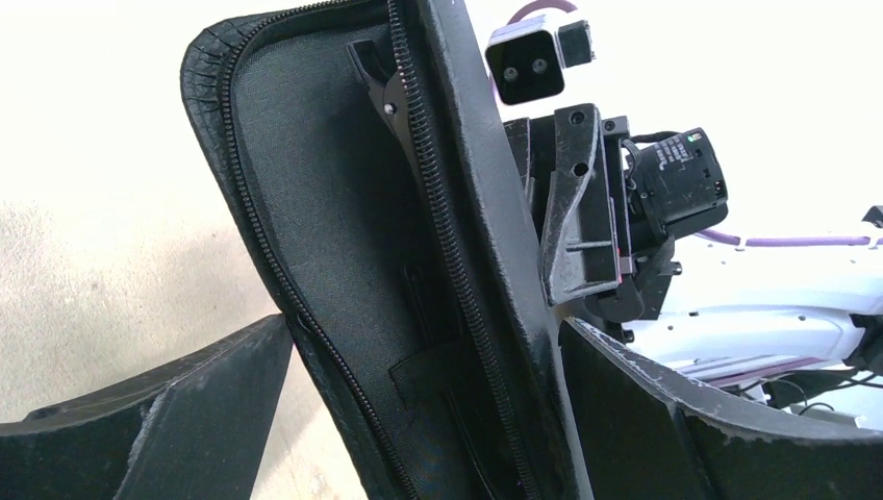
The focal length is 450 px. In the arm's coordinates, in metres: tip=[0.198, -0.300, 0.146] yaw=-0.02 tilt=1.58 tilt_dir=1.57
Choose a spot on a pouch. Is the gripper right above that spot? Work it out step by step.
Pouch: pixel (384, 223)
Going straight down, the gripper lands at: (178, 417)
Offset right in the image ≈ -0.040 m (as if seen from straight overhead; perspective puts the point's pixel right of the landing spot)
Offset up in the image ≈ 0.006 m
Image right, in the arm's axes = (cos(yaw), sin(yaw)) = (cos(-0.02), sin(-0.02)) = (1.000, -0.020)
Image up, in the arm's axes = (-sin(yaw), cos(yaw)) = (0.020, 1.000)
Move = offset right · image right + offset up · image up = -0.040 · (1.000, -0.020) + 0.006 · (0.020, 1.000) = (-0.040, 0.007) m
Goal = tip + move = (0.198, -0.300) + (-0.040, 0.007) = (0.158, -0.293) m
Length of the move = √((-0.040)² + 0.007²) = 0.041 m
Lined up (within 0.02 m)? 0.041 ≥ 0.02, so no
